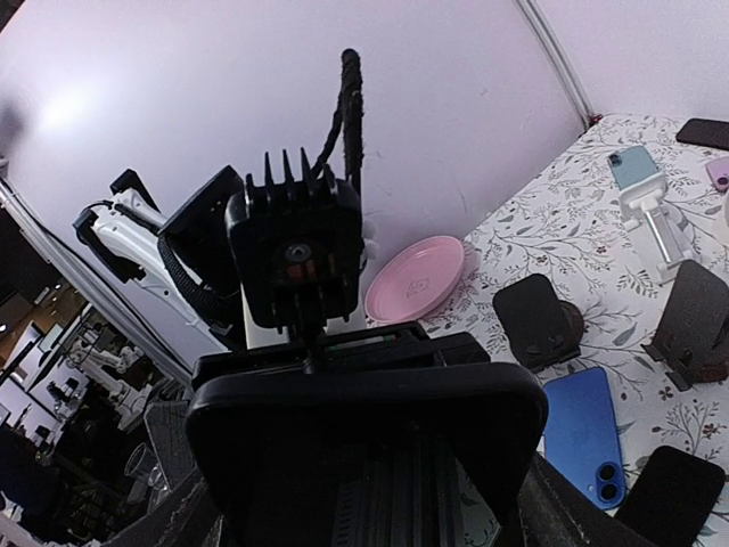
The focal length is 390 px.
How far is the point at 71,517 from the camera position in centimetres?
187.8

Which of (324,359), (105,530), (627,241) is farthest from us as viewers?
(105,530)

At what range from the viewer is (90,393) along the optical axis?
3.044 m

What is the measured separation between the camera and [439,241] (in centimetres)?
69.3

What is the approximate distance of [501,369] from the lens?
0.219ft

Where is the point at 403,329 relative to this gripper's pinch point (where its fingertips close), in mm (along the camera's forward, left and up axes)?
(76, -15, 26)

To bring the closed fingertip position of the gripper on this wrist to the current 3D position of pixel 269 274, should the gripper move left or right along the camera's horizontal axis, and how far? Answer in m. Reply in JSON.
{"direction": "left", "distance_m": 0.030}

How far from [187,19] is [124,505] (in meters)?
3.456

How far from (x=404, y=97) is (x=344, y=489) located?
689mm

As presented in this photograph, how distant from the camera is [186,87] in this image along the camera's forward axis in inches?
22.20

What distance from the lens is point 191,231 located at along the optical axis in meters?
0.185

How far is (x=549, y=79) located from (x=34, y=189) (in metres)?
1.068

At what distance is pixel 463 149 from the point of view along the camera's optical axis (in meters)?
0.712

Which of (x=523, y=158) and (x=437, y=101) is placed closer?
(x=437, y=101)

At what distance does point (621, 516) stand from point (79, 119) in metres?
0.909

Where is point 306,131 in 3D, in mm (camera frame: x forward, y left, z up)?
(639, 102, 241)

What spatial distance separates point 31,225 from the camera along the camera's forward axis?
55.0 centimetres

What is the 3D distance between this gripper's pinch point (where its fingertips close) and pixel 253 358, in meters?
0.079

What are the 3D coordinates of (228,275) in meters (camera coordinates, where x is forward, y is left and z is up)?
(0.199, 0.073, -0.002)

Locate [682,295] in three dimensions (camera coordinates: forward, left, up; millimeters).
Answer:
(259, -276, -22)

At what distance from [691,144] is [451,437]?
25.73 inches

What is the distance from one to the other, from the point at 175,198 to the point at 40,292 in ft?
1.532

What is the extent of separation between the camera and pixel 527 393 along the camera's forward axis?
64mm

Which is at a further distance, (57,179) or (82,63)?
(57,179)

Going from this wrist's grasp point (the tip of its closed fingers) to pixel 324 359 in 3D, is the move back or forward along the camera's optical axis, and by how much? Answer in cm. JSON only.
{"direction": "forward", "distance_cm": 5.3}

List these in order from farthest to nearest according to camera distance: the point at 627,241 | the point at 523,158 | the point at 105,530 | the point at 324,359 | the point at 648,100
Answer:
the point at 105,530, the point at 523,158, the point at 648,100, the point at 627,241, the point at 324,359

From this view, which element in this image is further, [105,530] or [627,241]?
[105,530]
